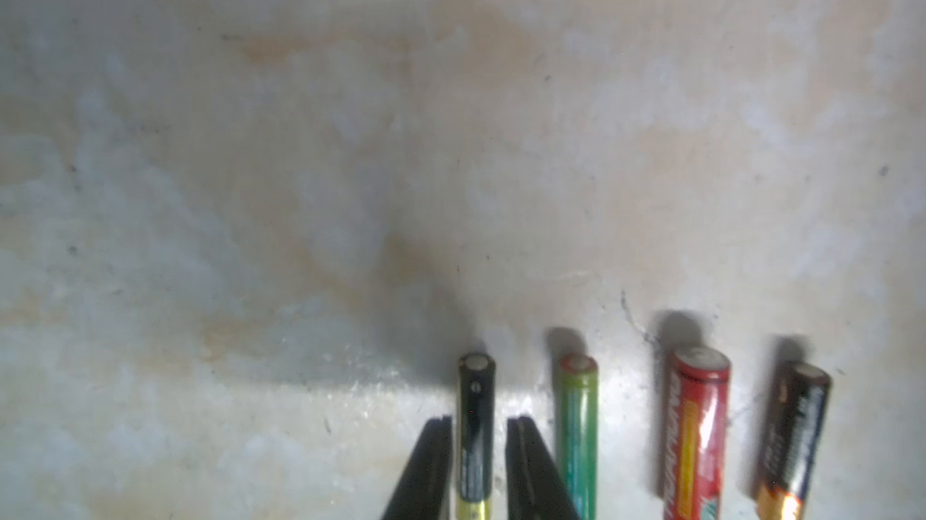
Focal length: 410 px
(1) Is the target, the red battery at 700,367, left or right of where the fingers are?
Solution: right
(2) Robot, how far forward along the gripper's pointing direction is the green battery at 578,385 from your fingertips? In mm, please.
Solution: 10 millimetres
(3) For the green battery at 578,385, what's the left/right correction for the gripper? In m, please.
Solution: 0.022 metres right
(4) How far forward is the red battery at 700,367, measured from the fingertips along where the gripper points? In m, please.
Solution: 0.010 metres
